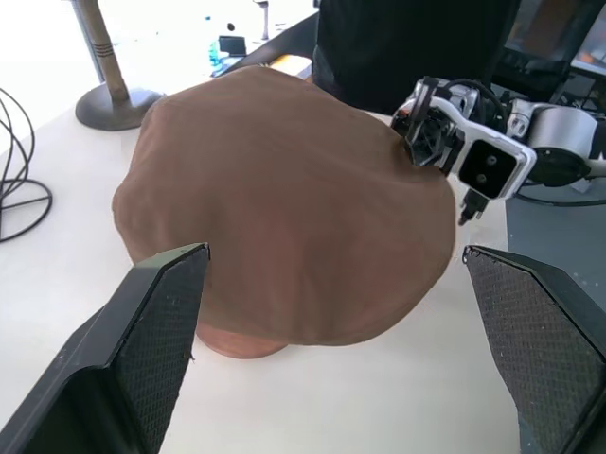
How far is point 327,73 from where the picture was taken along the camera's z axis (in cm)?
89.3

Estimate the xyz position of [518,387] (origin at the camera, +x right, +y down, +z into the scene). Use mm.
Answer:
(47, 35, 80)

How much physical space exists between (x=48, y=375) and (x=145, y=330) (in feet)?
0.051

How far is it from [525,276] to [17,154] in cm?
67.1

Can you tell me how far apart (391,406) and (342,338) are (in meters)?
0.180

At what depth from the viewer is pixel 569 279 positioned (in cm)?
7.5

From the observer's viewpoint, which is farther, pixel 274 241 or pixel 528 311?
pixel 274 241

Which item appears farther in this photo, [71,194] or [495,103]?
[71,194]

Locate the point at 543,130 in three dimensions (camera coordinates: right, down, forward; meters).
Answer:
(0.229, -0.094, 0.352)

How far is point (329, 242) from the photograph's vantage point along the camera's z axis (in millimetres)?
211

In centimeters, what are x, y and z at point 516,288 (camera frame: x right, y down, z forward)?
(4.7, 1.3, 8.2)

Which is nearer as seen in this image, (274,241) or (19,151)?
(274,241)

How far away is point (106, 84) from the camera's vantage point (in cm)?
67.2

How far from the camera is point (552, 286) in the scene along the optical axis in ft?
0.240

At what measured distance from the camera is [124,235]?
0.689 feet

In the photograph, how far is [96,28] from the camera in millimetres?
539

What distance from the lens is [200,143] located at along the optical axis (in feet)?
0.710

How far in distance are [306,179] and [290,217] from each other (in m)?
0.025

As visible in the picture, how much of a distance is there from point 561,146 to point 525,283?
34.0cm

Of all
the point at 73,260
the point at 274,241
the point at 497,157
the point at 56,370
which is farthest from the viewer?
the point at 73,260

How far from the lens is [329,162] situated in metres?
0.227

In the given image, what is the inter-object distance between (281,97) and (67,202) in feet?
1.262

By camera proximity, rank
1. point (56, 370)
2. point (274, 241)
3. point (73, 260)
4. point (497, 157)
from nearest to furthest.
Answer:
point (56, 370), point (274, 241), point (497, 157), point (73, 260)
